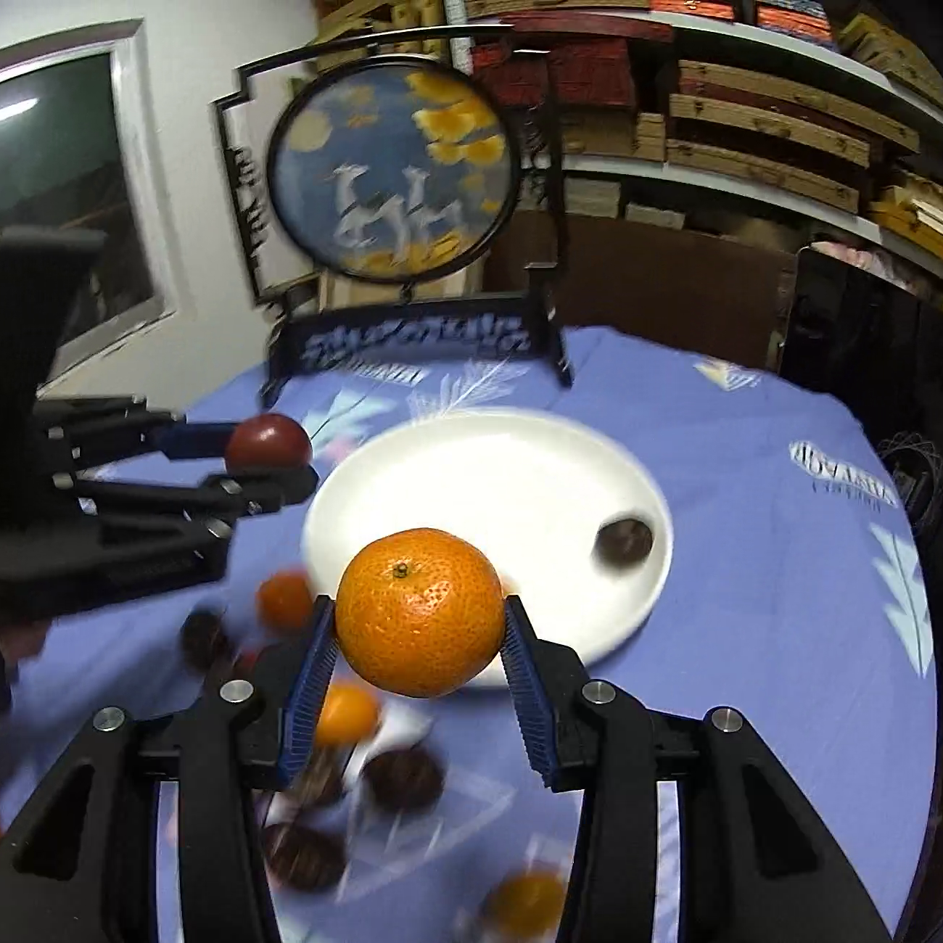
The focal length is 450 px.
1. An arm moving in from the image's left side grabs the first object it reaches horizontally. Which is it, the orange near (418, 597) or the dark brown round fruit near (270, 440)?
The dark brown round fruit.
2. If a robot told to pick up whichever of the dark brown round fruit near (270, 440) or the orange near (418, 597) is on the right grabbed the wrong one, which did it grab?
The dark brown round fruit.
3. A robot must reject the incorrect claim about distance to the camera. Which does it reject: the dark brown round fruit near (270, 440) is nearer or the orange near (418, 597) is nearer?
The dark brown round fruit is nearer.
